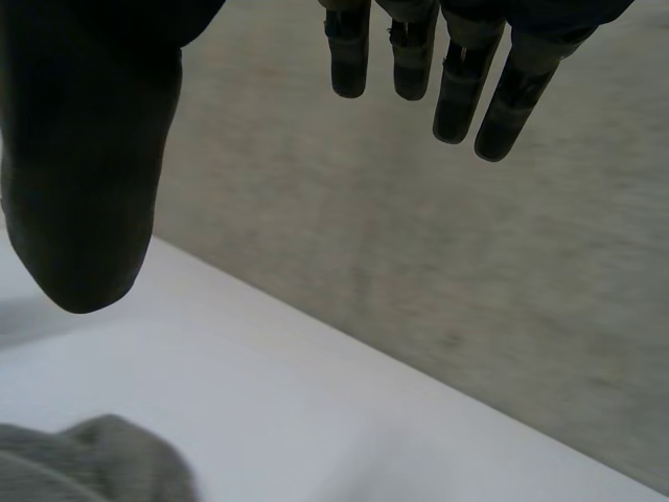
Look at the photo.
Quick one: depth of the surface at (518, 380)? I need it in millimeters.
621 mm
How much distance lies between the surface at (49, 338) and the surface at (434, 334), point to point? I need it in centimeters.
54.7 cm
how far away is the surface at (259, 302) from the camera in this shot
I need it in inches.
29.7 in
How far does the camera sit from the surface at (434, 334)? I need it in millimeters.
674 mm
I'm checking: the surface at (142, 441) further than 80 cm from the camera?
no
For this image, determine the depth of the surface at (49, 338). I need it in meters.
0.512 m
